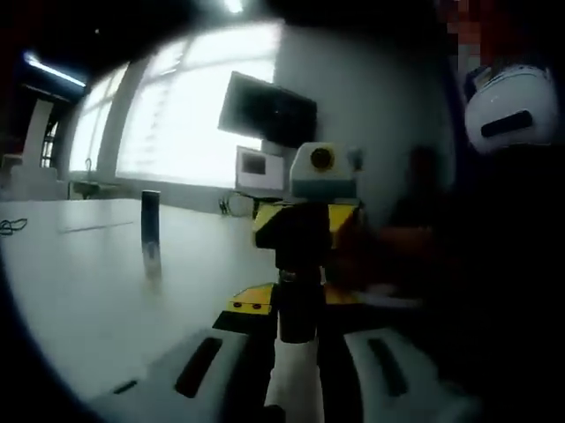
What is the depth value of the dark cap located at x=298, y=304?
10 cm or so.
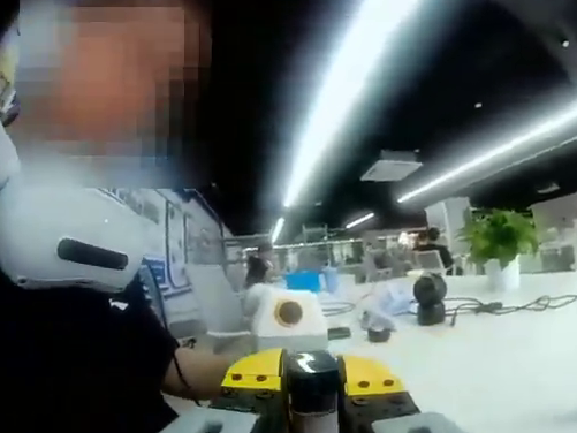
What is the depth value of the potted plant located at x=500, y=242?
60 cm or so.
